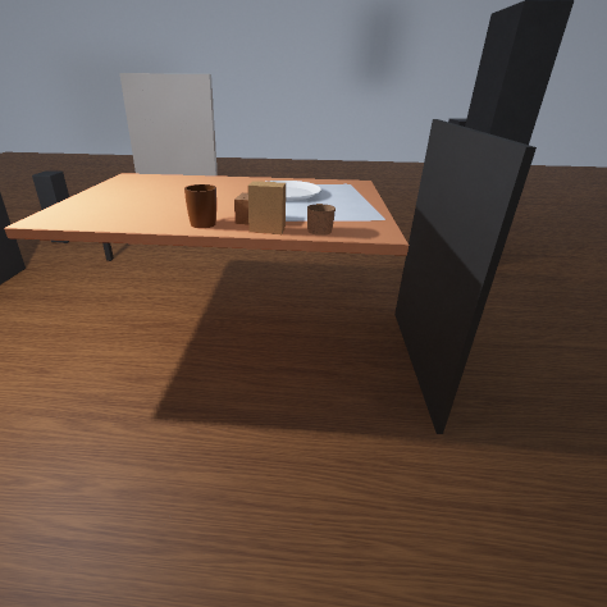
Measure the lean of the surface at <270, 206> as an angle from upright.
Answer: 0°
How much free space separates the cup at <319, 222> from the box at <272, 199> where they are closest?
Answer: 54 millimetres
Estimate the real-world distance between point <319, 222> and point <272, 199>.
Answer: 128 millimetres
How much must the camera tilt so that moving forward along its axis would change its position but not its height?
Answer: 29°
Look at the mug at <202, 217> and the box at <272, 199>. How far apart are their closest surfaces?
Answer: 94 millimetres
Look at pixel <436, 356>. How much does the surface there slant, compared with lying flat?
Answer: 90°
